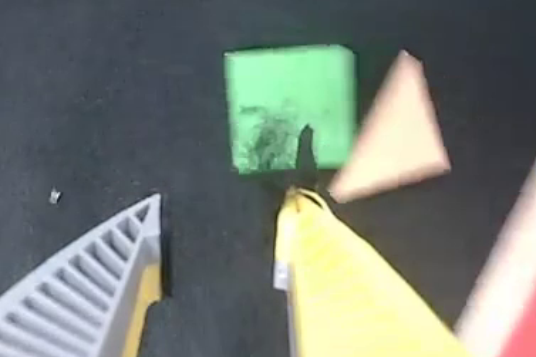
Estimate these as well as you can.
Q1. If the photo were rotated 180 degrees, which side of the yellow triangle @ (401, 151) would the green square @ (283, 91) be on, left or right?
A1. Right.

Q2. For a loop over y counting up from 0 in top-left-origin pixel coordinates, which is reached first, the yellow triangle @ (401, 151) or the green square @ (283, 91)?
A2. The green square.

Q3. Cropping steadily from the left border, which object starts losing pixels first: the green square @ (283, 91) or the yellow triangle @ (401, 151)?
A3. The green square.

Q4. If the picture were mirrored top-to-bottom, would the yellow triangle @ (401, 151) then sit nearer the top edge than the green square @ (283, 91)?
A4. Yes.

